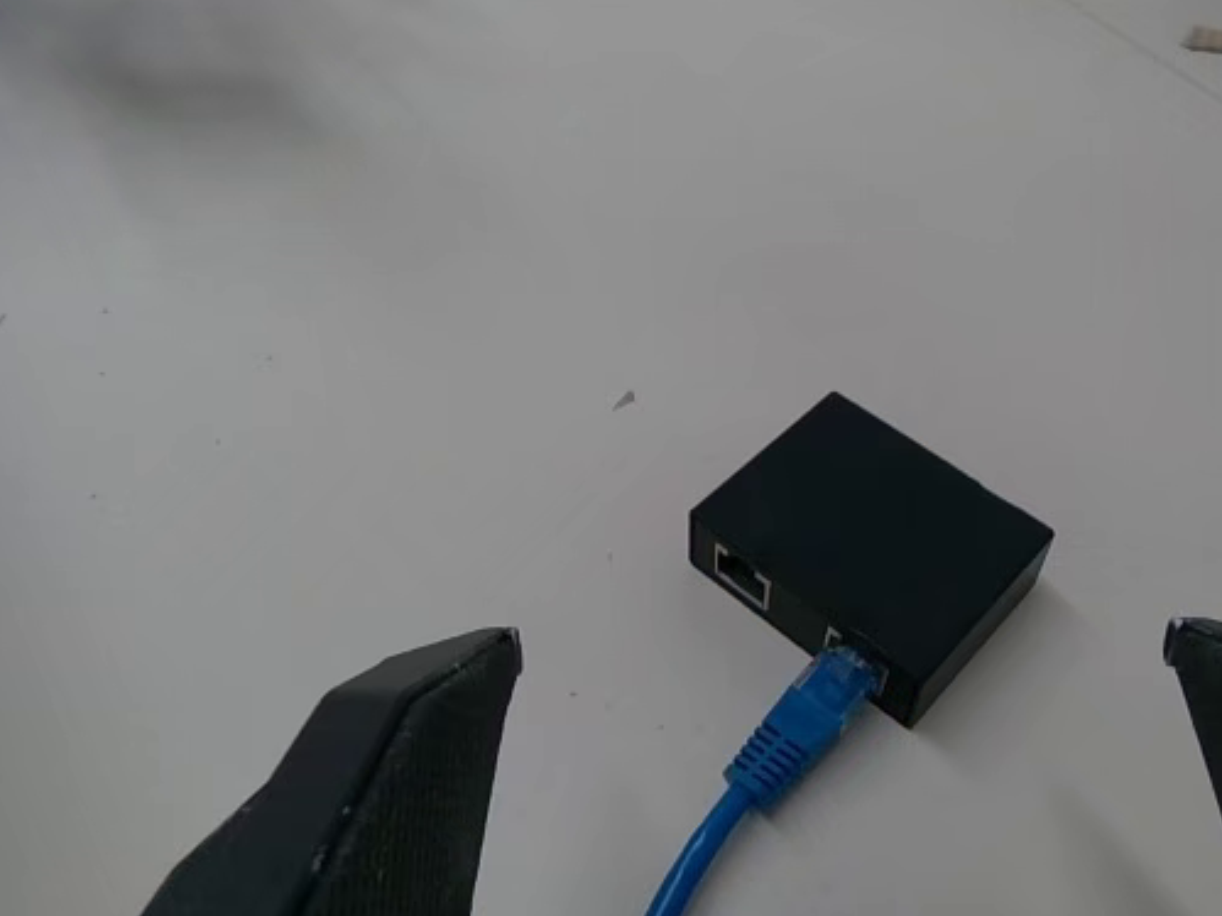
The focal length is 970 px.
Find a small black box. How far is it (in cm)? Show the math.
Position in the image: (846, 532)
Opposite edges: (754, 458), (989, 635)
Size in the image = sqrt((989 - 754)**2 + (635 - 458)**2) = 294 px
Real size ~ 5.7 cm
Distance from the camera = focal length * real size / size in the image = 970 * 5.7 / 294 = 18.8 cm
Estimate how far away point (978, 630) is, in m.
0.175
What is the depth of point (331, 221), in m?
0.253
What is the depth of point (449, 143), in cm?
27.4
